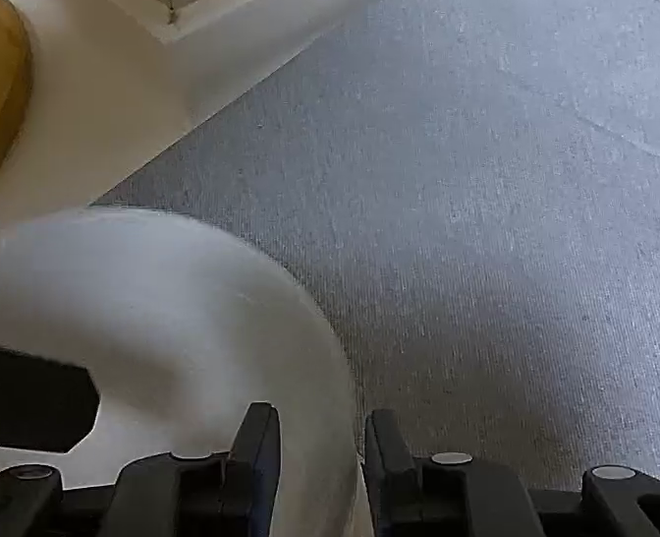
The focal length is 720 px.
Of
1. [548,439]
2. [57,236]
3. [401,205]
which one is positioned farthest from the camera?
[401,205]

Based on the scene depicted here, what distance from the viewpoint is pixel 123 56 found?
0.393 meters

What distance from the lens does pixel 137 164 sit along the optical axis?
1.149 ft

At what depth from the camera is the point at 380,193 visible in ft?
1.048

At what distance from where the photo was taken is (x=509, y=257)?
0.961ft

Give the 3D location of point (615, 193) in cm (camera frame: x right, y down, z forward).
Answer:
(12.5, -3.2, 30.7)

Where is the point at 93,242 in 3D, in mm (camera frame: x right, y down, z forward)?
(-56, -6, 171)

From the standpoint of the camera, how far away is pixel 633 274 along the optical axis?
281 mm

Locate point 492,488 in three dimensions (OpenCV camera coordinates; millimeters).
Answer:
(20, 27, 87)

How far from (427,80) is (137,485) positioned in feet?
0.993

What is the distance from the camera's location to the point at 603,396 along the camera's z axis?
25.3cm

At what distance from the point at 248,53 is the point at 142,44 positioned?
0.054 meters

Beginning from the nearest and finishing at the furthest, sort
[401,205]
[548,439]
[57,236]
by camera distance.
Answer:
[57,236]
[548,439]
[401,205]

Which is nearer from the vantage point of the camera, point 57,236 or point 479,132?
point 57,236

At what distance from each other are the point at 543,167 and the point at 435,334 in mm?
99

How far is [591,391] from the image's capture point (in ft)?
0.837

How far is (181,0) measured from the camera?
0.334m

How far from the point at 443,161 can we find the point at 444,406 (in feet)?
0.389

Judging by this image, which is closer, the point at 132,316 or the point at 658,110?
the point at 132,316

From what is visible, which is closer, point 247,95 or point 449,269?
point 449,269

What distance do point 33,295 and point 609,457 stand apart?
0.192 metres

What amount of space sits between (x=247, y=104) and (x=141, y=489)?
29.1 cm

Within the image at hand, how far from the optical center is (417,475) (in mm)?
98
